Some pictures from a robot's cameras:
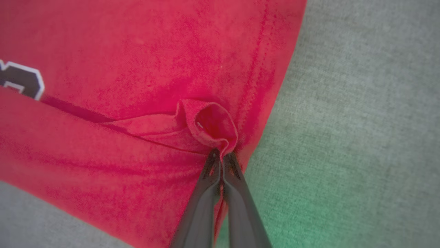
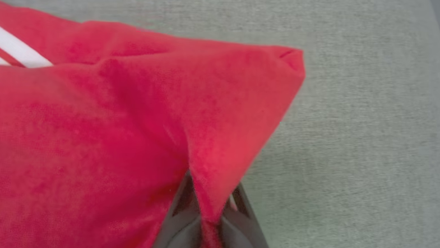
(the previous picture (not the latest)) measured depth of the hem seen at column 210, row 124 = 9 cm
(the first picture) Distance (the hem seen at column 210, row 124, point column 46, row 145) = 10 cm
